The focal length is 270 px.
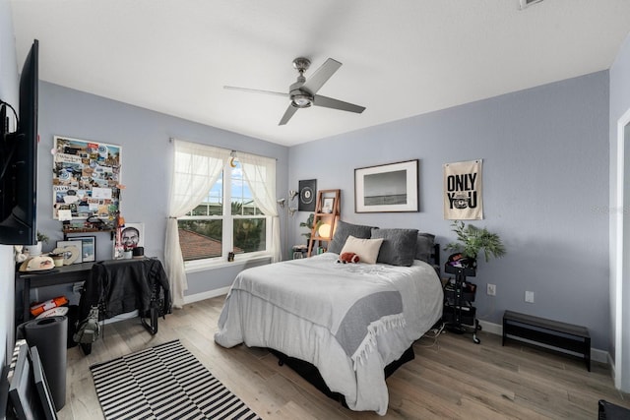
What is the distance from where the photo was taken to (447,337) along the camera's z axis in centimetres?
281

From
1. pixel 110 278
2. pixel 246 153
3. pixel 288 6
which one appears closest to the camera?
pixel 288 6

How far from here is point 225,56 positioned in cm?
224

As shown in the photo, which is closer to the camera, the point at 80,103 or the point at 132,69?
the point at 132,69

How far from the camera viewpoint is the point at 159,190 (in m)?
3.48

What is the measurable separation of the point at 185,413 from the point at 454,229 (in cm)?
309

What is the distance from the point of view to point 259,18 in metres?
1.82

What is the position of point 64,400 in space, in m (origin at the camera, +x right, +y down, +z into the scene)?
(-1.65, 1.26, 1.77)

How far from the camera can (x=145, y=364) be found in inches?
89.0

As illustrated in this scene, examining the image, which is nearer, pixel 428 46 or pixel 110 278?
pixel 428 46

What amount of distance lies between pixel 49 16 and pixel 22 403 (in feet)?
7.45

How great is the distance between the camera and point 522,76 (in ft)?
8.28

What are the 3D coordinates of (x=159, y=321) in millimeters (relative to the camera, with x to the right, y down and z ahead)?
(-1814, 1302, 3148)

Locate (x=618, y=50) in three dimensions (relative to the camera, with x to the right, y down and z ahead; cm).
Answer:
(238, -125, 211)

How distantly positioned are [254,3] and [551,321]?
368 centimetres

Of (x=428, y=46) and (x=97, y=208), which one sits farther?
(x=97, y=208)

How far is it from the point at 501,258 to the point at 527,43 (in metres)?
2.03

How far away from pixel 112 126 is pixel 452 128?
3999 millimetres

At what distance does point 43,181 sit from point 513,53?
4422 mm

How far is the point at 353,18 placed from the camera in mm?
1793

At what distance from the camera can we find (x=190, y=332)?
9.37ft

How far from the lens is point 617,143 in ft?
6.98

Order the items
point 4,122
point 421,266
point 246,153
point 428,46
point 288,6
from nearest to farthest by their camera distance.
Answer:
1. point 4,122
2. point 288,6
3. point 428,46
4. point 421,266
5. point 246,153
